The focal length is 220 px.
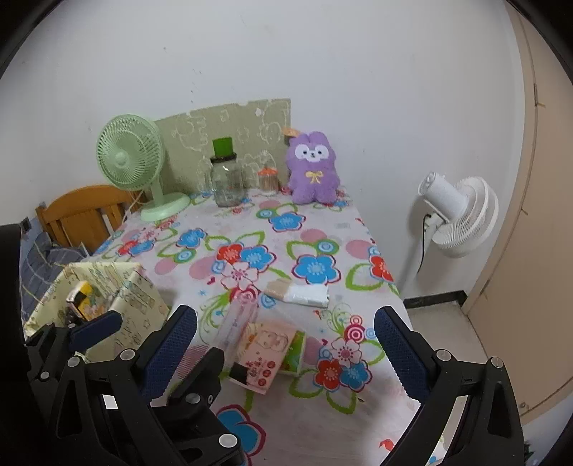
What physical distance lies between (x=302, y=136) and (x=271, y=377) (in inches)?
23.55

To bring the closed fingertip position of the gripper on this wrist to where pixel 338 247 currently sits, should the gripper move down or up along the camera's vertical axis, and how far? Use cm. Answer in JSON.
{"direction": "up", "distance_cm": 3.3}

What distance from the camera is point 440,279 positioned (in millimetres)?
963

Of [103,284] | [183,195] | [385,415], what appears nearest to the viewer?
[385,415]

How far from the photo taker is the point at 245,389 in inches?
8.06

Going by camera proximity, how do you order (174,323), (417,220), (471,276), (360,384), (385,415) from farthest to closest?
(471,276) → (417,220) → (360,384) → (385,415) → (174,323)

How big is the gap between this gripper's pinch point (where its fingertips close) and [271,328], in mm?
130

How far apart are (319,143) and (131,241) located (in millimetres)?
580

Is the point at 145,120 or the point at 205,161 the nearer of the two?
the point at 145,120

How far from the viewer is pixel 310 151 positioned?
55.4cm

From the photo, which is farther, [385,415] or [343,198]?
[343,198]

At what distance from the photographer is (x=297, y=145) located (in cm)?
56.8

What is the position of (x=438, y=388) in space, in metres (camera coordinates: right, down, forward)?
(0.049, 0.045, 0.046)

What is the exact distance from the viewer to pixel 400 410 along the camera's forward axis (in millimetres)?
163

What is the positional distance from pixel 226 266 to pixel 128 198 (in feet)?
2.00

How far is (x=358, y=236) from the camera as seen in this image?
440 mm

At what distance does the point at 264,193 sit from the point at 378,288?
439 millimetres

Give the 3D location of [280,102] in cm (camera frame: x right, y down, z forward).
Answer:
(-1.3, -42.1, 55.0)

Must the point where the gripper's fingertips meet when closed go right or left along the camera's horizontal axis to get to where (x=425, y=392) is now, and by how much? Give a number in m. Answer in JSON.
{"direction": "right", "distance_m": 0.049}

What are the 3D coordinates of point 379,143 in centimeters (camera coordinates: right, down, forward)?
(30.2, -32.7, 60.8)

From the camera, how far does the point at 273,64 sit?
477 mm

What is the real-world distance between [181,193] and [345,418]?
732 millimetres

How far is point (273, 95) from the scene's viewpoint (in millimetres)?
538

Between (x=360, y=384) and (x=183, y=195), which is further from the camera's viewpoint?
(x=183, y=195)

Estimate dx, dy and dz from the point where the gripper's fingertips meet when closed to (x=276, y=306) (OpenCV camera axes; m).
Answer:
(-0.012, 0.048, 0.173)

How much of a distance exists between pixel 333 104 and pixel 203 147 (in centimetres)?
42.8

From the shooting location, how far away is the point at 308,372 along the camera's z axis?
21.9 cm
